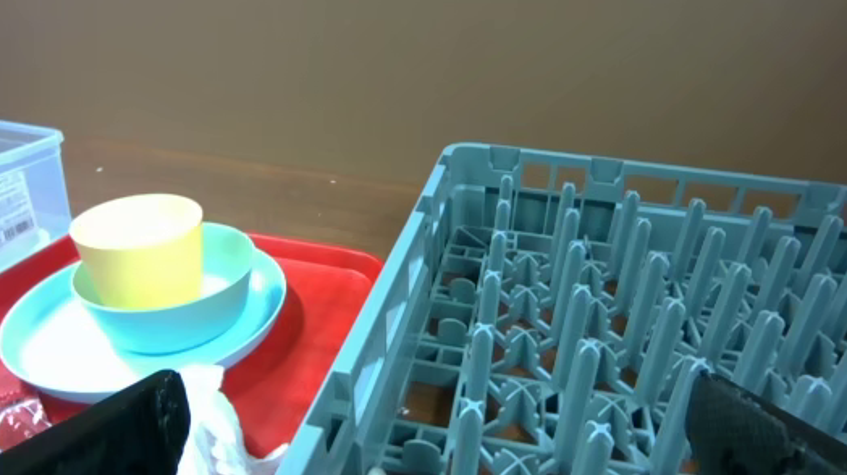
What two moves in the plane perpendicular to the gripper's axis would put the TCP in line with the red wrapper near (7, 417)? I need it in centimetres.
24.0 cm left / 15.6 cm down
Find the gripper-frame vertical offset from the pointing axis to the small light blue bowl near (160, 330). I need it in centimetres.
13.6 cm down
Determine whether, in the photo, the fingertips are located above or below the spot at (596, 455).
Above
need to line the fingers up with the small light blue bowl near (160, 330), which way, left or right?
Left
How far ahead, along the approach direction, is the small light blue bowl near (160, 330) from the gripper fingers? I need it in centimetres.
19.1 cm
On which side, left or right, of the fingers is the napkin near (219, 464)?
Left
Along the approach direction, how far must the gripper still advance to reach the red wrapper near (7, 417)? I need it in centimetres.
14.0 cm
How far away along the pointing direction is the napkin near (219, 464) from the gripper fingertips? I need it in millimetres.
104 mm
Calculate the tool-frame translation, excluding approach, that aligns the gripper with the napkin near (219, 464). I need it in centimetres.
10.6 cm left / 14.7 cm down
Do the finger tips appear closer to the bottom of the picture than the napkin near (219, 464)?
No
